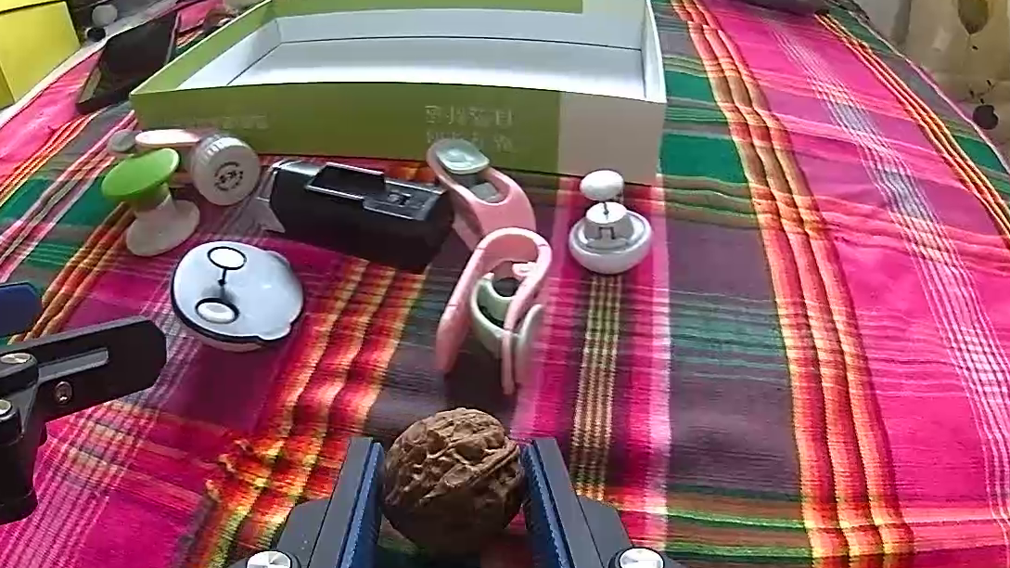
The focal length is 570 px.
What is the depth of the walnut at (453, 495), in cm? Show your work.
Actual span ~ 2.9 cm
Edges: (453, 410), (453, 554)
Span in the image = 554 - 410 = 144 px
Distance = focal length * actual span / span in the image = 570 * 2.9 / 144 = 11.5 cm
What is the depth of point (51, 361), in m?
0.105
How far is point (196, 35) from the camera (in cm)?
41.0
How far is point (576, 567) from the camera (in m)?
0.076
